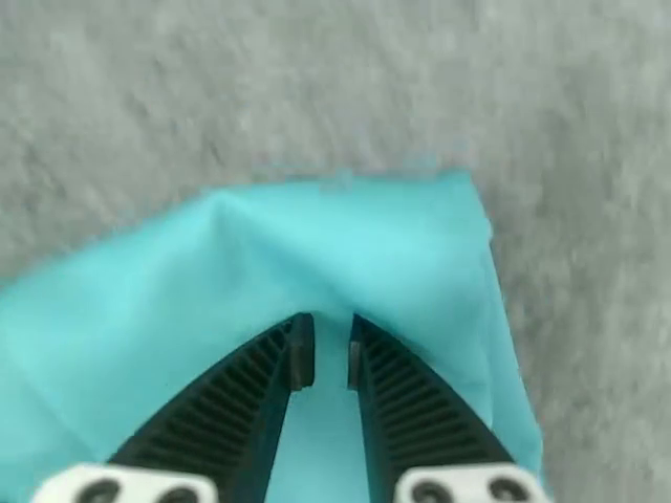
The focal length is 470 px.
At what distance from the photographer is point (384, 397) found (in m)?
0.099

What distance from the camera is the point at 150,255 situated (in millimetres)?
120

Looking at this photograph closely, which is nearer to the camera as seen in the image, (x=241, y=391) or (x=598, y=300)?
(x=241, y=391)

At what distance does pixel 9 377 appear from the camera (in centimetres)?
12.2

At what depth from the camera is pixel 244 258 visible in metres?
0.124

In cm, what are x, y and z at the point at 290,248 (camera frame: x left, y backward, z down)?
(1.4, -12.1, -0.1)

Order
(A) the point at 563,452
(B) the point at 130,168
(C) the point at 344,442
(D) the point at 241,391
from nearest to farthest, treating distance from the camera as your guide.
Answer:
1. (D) the point at 241,391
2. (B) the point at 130,168
3. (C) the point at 344,442
4. (A) the point at 563,452

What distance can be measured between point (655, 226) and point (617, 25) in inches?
2.44

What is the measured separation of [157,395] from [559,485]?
142mm

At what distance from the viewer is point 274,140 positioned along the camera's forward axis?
0.123m

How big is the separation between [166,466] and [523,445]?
0.357ft

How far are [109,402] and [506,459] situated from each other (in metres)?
0.103

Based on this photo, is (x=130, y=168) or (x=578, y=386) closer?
(x=130, y=168)

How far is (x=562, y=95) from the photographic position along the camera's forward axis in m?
0.133

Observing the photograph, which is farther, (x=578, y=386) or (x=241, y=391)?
(x=578, y=386)

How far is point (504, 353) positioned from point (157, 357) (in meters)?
0.096

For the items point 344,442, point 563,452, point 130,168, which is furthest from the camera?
point 563,452

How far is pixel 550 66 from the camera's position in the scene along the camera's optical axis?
130 millimetres

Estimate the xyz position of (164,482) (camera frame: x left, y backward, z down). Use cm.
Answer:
(2.7, -7.0, 3.4)

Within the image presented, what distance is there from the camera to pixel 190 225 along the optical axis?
0.396ft

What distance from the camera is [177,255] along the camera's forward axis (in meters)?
0.120

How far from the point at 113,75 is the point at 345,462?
0.404 ft

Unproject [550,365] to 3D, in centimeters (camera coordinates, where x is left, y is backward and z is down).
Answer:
(-6.8, -15.7, 3.7)
